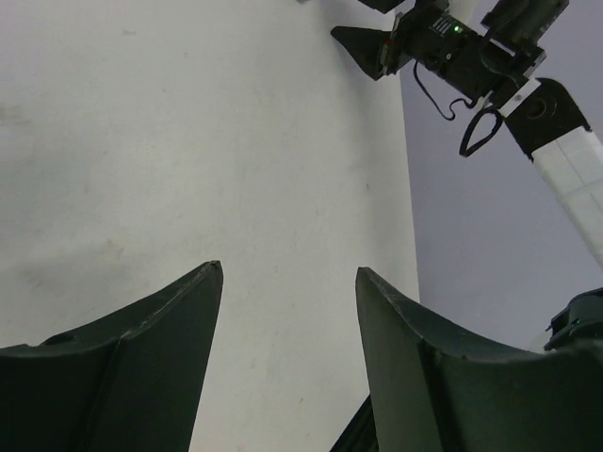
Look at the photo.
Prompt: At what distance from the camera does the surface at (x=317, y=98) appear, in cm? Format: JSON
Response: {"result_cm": 45.1}

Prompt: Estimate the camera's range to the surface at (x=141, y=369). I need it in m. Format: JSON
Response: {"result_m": 0.077}

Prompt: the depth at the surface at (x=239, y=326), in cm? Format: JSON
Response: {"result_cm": 34.9}

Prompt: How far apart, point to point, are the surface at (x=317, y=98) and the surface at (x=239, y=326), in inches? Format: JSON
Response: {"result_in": 11.1}

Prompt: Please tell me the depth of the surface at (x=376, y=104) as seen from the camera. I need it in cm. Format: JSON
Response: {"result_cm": 59.0}

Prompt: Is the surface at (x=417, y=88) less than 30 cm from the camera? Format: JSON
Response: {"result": false}

